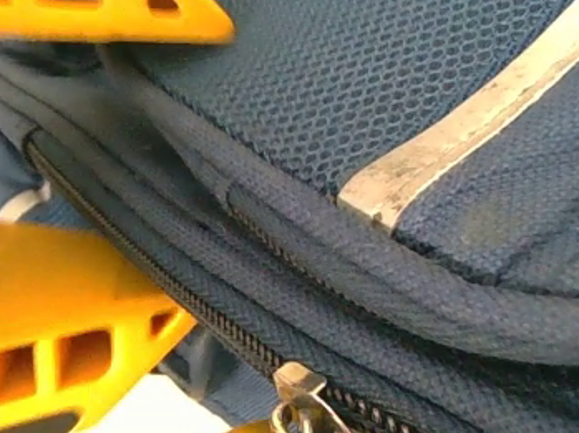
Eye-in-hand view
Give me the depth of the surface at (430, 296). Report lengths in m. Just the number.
0.068
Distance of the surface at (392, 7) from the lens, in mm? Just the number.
92
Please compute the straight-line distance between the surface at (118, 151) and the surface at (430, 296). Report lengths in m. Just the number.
0.051
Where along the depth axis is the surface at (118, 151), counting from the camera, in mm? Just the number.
94
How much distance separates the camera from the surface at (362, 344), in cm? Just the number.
7.3
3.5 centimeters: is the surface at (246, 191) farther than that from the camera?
Yes
